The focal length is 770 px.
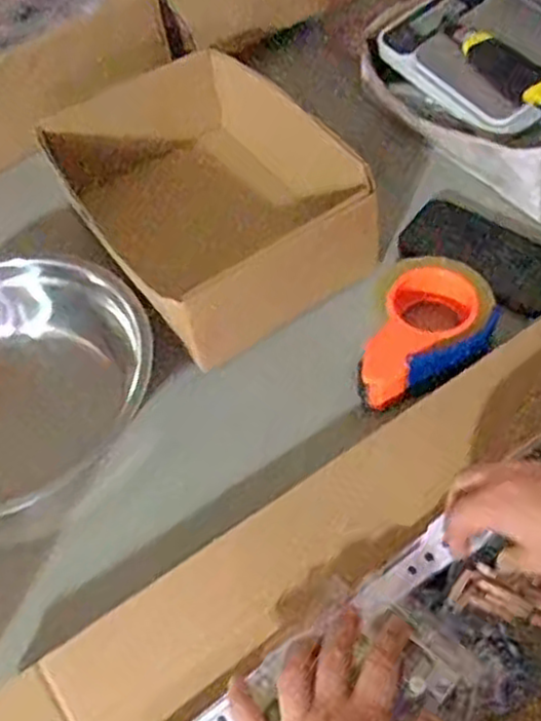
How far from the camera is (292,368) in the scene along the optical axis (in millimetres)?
743

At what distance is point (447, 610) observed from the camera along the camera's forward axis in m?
0.532

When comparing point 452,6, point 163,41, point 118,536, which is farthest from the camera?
point 163,41

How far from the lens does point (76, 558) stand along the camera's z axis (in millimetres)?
689

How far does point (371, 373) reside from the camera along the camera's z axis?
63.9 centimetres

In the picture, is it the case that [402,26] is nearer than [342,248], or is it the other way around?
[342,248]

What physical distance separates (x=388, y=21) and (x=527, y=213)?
30.1cm

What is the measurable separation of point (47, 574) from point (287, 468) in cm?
21.8

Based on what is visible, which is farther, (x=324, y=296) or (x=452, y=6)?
(x=452, y=6)

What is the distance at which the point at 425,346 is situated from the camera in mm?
651

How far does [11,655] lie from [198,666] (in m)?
0.177

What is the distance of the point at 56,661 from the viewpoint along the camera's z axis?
54.3cm

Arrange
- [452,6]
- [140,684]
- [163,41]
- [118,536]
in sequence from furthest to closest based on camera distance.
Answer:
[163,41] → [452,6] → [118,536] → [140,684]

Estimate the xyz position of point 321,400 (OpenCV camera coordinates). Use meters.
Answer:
(0.050, 0.038, 0.752)

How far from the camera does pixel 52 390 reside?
0.712 meters

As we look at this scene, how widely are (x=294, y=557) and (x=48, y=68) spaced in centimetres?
68.7

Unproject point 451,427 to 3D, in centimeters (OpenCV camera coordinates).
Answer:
(14.8, 5.5, 62.6)

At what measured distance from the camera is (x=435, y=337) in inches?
25.81

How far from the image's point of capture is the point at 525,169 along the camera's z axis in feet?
2.366

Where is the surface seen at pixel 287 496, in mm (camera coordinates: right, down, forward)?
(14, 102, 590)

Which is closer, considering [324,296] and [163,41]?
[324,296]

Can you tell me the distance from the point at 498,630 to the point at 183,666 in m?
0.217

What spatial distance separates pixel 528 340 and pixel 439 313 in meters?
0.084
